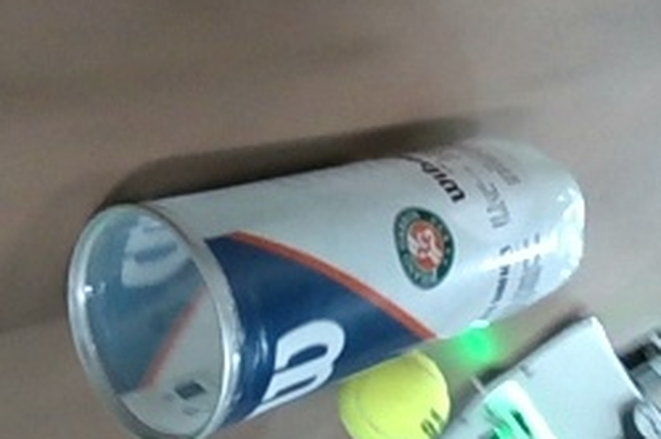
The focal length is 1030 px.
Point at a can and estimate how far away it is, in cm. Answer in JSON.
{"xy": [321, 284], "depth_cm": 31.2}
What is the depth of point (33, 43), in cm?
23.9
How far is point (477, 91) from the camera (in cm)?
41.0
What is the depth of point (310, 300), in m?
0.309
